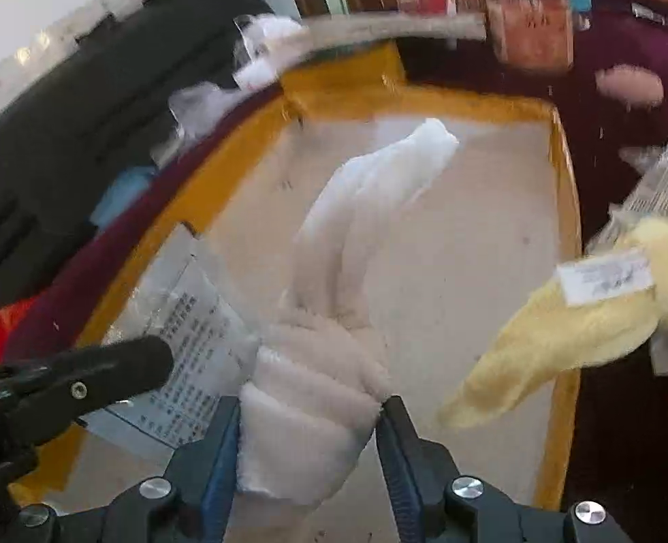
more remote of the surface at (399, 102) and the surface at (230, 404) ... The surface at (399, 102)
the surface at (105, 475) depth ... 5.7 inches
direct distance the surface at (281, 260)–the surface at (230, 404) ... 4.8 inches
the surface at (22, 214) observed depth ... 31.7 inches
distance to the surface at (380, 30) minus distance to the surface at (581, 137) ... 1.8 inches
